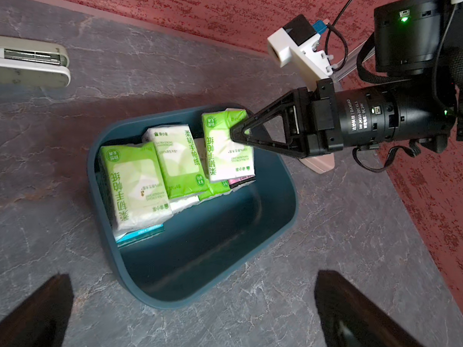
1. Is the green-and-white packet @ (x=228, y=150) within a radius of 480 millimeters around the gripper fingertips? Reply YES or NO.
YES.
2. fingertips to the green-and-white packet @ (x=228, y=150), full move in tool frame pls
Right: 40 millimeters, down: 61 millimeters, forward: 204 millimeters.
